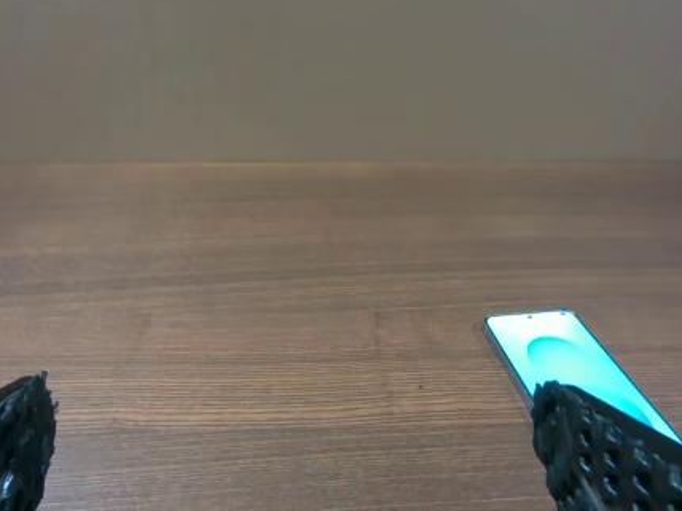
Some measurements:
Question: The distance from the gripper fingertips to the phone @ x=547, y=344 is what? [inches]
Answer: About 12.0 inches.

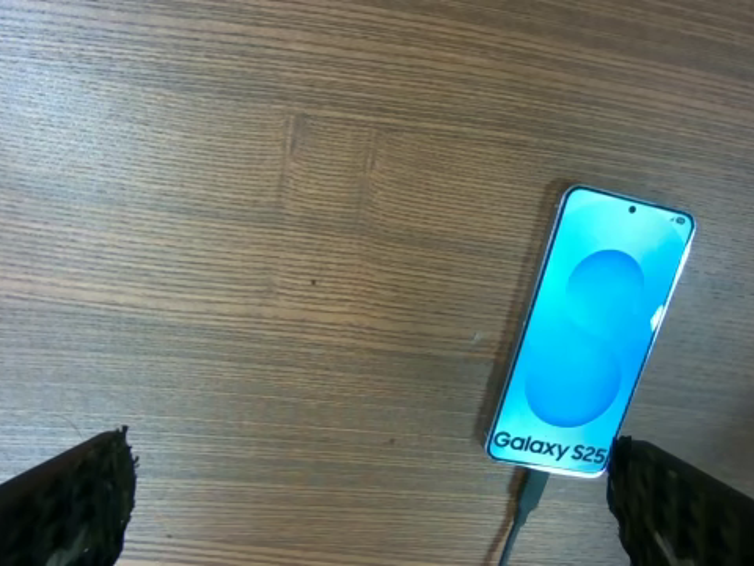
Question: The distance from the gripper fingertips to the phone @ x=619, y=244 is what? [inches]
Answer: About 7.7 inches.

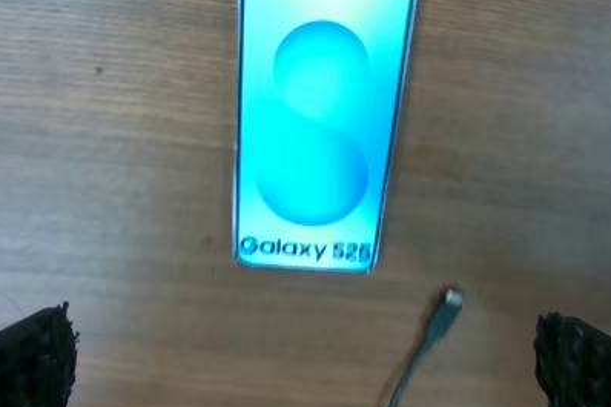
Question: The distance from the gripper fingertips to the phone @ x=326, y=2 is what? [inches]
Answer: About 5.6 inches.

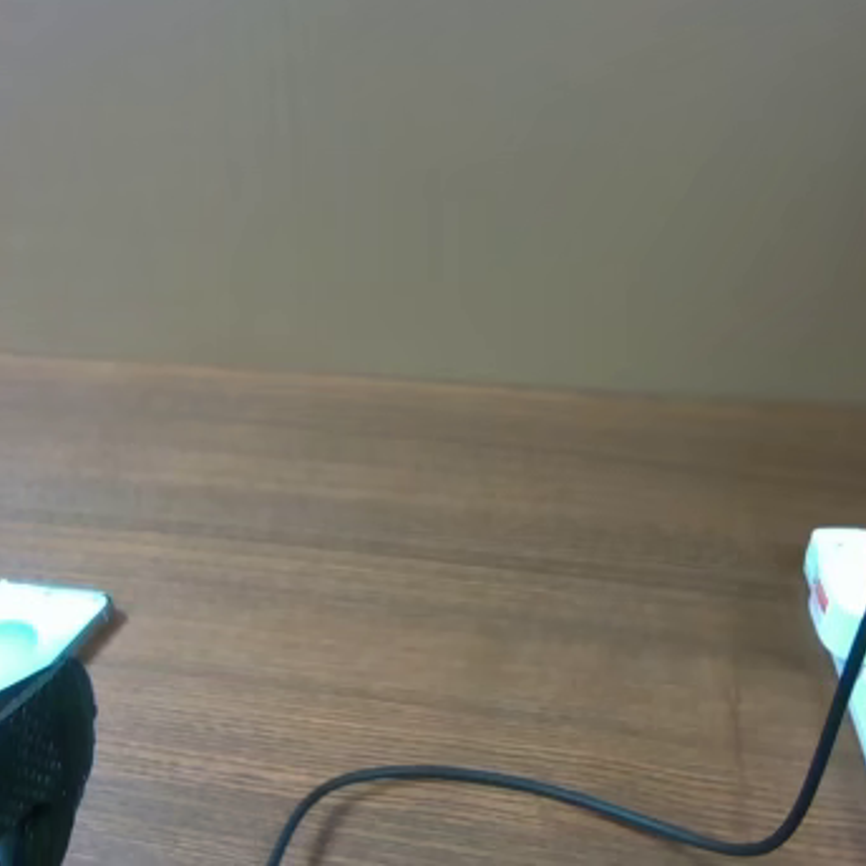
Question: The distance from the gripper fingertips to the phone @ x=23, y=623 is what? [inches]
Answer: About 13.9 inches.

